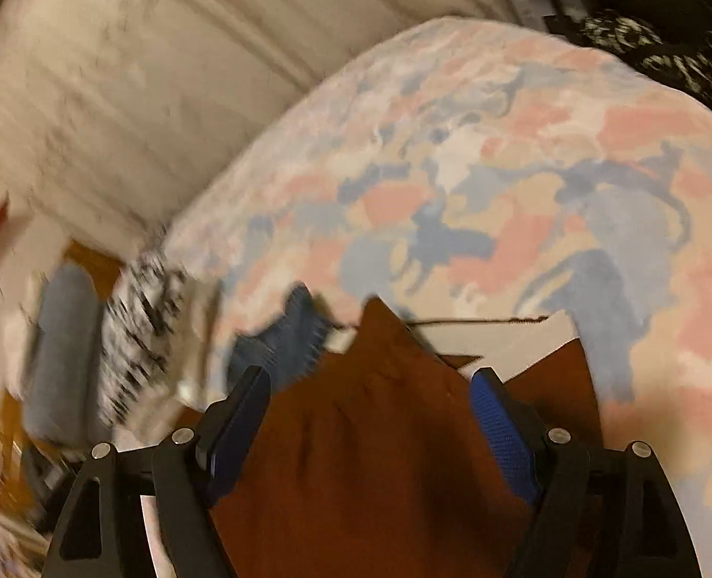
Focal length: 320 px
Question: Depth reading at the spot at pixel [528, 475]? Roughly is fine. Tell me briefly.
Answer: Roughly 6 centimetres from the viewpoint.

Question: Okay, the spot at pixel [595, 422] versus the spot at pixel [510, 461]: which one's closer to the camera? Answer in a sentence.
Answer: The closer one is the spot at pixel [510, 461].

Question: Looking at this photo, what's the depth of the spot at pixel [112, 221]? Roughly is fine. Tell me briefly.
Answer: 134 centimetres or so.

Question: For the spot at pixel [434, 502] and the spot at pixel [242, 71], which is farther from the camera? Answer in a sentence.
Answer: The spot at pixel [242, 71] is deeper.

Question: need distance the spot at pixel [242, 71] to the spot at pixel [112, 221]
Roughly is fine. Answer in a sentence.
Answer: My estimate is 109 centimetres.

